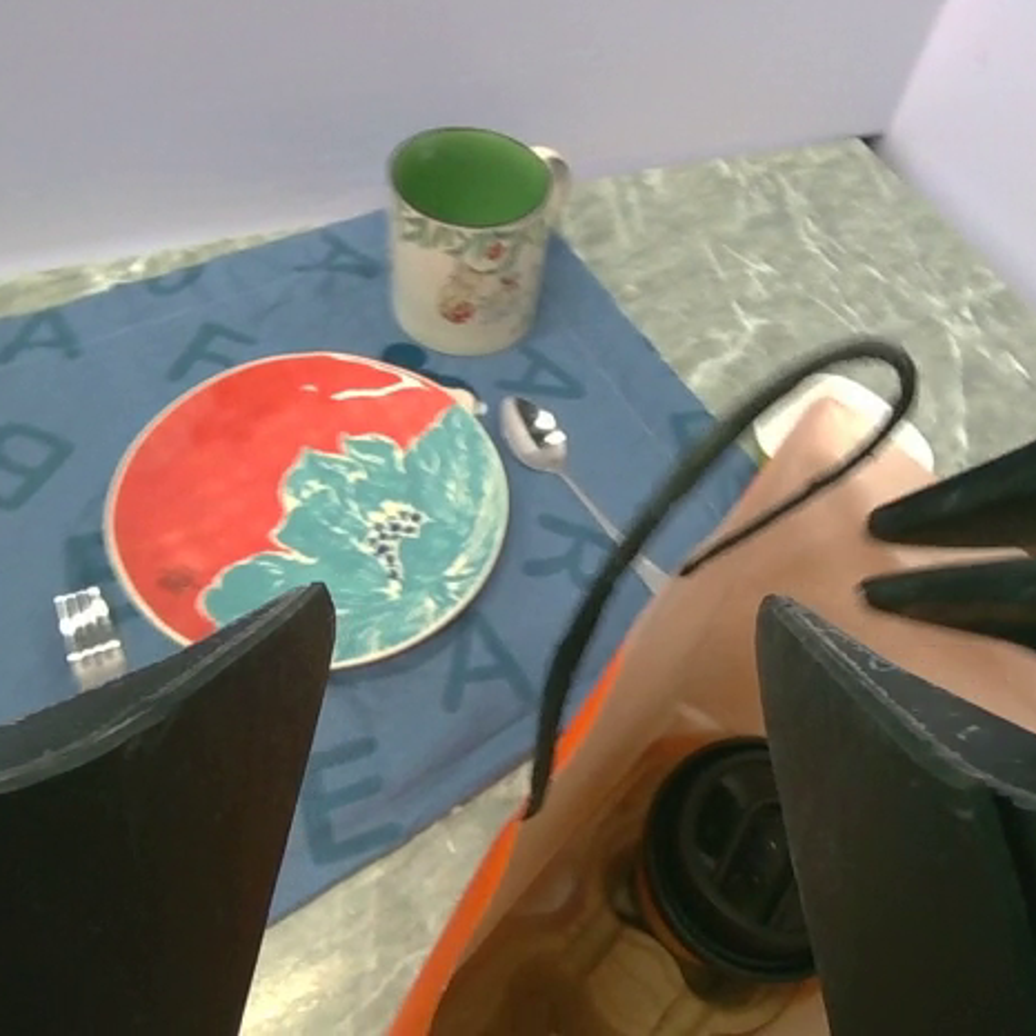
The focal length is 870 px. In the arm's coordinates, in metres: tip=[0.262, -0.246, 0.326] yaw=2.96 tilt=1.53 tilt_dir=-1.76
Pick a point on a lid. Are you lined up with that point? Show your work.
Lid: pixel (716, 863)
Where the gripper would land if lowered straight down: (446, 951)
Gap right in the picture ≈ 0.090 m
Gap up in the picture ≈ 0.012 m
Picture right, in the arm's axes = (cos(yaw), sin(yaw)) = (cos(2.96), sin(2.96)) = (-0.984, 0.181)
Picture up, in the arm's axes = (-sin(yaw), cos(yaw)) = (-0.181, -0.984)
Move = gap right × picture right + gap up × picture up = 0.090 × (-0.984, 0.181) + 0.012 × (-0.181, -0.984) = (-0.091, 0.004) m
New position = tip + move = (0.262, -0.246) + (-0.091, 0.004) = (0.171, -0.242) m
Distance to move = √((-0.091)² + 0.004²) = 0.091 m
Lined up (within 0.02 m)? 0.091 ≥ 0.02, so no
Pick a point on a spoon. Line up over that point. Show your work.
Spoon: pixel (532, 434)
Where the gripper would land if lowered straight down: (446, 951)
Gap right in the picture ≈ 0.023 m
Gap up in the picture ≈ 0.295 m
Picture right, in the arm's axes = (cos(yaw), sin(yaw)) = (cos(2.96), sin(2.96)) = (-0.984, 0.181)
Picture up, in the arm's axes = (-sin(yaw), cos(yaw)) = (-0.181, -0.984)
Move = gap right × picture right + gap up × picture up = 0.023 × (-0.984, 0.181) + 0.295 × (-0.181, -0.984) = (-0.076, -0.286) m
New position = tip + move = (0.262, -0.246) + (-0.076, -0.286) = (0.186, -0.532) m
Distance to move = √((-0.076)² + (-0.286)²) = 0.296 m
Lined up before the move (within 0.02 m)? 0.296 ≥ 0.02, so no
